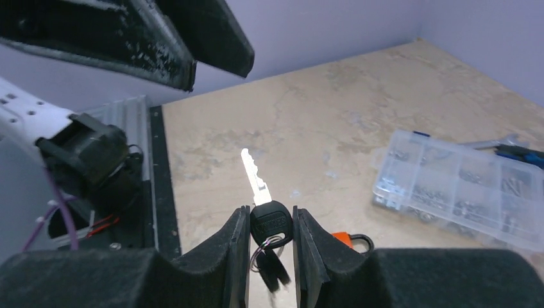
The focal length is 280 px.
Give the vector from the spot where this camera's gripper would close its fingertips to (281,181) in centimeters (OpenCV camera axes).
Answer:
(1.0, 1.2, 30.1)

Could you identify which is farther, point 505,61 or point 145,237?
point 505,61

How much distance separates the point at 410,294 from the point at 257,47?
0.656 m

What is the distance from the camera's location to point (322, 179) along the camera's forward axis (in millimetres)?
447

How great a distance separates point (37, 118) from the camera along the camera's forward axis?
12.58 inches

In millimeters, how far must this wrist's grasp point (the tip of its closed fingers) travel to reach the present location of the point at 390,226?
293

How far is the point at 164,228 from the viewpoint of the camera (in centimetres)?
40.7

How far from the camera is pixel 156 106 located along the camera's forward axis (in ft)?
2.027

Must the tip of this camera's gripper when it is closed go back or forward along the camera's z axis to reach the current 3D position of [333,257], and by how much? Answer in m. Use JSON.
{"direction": "back", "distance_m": 0.074}

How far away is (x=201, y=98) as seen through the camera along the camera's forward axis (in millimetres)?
625

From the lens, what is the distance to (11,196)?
1.498ft

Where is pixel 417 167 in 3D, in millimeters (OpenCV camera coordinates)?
(203, 14, 401)

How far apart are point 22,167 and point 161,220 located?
0.315 metres

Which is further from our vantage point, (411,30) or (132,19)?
(411,30)

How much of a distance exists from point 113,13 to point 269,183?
360mm

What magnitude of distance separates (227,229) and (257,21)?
23.02 inches

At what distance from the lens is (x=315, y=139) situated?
1.676ft

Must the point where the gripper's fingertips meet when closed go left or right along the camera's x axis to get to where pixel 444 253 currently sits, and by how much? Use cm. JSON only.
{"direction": "right", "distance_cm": 2.3}

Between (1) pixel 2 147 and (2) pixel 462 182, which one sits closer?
(2) pixel 462 182

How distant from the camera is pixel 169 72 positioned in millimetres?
108

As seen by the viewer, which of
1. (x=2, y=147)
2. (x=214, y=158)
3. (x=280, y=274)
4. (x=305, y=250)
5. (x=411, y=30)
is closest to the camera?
(x=305, y=250)

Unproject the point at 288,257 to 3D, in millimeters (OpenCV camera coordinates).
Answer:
(15, 130, 363)

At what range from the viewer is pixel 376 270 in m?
0.038

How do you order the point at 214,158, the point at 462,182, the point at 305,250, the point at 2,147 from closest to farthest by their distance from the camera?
the point at 305,250 → the point at 462,182 → the point at 214,158 → the point at 2,147

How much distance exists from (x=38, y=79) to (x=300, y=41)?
549mm

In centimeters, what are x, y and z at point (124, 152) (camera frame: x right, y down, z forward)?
(-20.0, -0.7, 36.3)

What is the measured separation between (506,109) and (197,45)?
0.623 meters
